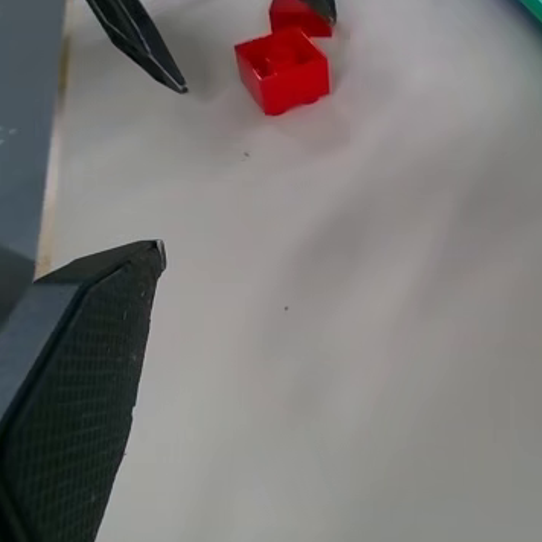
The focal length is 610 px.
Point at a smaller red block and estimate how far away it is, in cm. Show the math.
Pixel: (286, 12)
Opposite edges: (269, 10), (322, 17)
Size in pixels = √((322 − 269)² + (17 − 10)²) = 53 px
Actual size ≈ 2.6 cm
Distance = focal length × actual size / size in pixels = 610 × 2.6 / 53 = 29.9 cm
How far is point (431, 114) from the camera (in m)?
0.277
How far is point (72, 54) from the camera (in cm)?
32.5
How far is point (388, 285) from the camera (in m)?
0.215
